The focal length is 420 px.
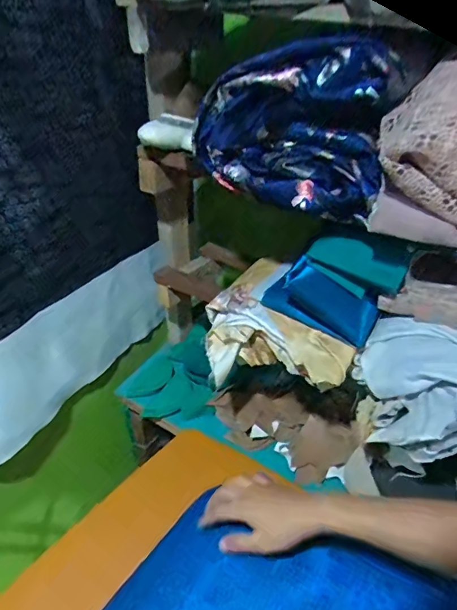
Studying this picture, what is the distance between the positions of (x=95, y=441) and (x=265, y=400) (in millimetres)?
489

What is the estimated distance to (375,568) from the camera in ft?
1.54

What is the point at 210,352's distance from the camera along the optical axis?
2.296 feet

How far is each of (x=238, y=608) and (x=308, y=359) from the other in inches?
12.37

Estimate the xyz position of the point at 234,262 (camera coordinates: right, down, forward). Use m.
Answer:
(0.013, -0.096, 0.962)

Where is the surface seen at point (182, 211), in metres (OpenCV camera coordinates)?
(-0.099, -0.200, 0.910)

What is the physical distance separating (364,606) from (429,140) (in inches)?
18.94

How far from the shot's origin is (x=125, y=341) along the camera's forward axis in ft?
3.26

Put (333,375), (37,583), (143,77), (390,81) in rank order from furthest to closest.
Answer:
(143,77) → (37,583) → (333,375) → (390,81)

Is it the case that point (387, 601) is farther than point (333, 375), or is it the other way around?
point (333, 375)

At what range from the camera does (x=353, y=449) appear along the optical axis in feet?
2.63

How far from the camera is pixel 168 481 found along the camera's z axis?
2.377ft

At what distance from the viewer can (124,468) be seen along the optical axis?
1.14m

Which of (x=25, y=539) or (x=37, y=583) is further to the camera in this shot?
(x=25, y=539)

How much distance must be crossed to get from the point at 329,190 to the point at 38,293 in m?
0.50

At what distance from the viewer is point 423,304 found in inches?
22.60

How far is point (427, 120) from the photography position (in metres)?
0.46

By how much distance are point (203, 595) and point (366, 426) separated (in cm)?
32.8

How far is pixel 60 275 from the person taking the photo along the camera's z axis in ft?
2.44

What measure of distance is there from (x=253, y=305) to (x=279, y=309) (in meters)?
0.04

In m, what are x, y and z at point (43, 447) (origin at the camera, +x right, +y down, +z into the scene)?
(-0.439, 0.338, 1.006)

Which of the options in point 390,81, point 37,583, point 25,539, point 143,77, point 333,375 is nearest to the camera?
point 390,81
